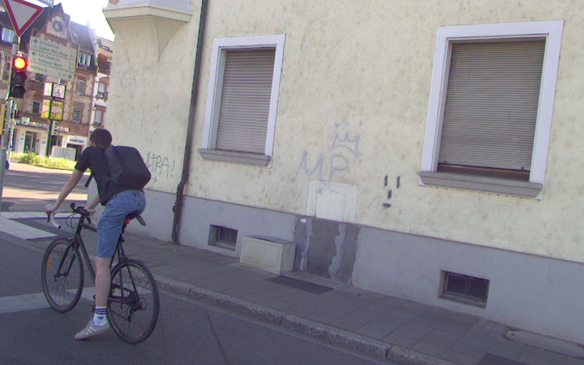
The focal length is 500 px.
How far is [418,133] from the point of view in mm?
6880

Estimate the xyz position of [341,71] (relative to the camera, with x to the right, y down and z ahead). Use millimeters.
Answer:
(743, -1599, 7539)

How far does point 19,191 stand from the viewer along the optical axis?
52.9 feet

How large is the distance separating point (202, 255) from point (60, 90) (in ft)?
98.3

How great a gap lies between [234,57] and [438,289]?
5122 mm

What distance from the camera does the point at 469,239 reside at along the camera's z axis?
645cm

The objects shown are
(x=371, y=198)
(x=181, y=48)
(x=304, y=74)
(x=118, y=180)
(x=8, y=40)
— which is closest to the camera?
(x=118, y=180)

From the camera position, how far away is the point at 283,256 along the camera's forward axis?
7.41 meters

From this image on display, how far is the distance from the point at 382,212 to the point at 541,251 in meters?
2.07

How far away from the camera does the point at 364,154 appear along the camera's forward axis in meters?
7.30

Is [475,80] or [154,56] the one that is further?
[154,56]

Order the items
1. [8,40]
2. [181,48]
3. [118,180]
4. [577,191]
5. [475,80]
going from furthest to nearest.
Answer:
1. [8,40]
2. [181,48]
3. [475,80]
4. [577,191]
5. [118,180]

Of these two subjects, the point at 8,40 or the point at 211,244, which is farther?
the point at 8,40

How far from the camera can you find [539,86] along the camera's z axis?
6.25 m

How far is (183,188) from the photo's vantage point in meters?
8.97

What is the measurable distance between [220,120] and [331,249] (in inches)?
125

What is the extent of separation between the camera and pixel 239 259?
819cm

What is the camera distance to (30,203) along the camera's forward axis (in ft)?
42.4

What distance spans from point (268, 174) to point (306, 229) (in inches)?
45.0

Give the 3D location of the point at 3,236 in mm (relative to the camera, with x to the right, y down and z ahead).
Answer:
(-4824, 869, 8495)

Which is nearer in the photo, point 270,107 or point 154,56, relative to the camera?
point 270,107

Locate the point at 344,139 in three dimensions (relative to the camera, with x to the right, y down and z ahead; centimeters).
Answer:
(79, -61, 748)

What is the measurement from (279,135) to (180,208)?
89.6 inches
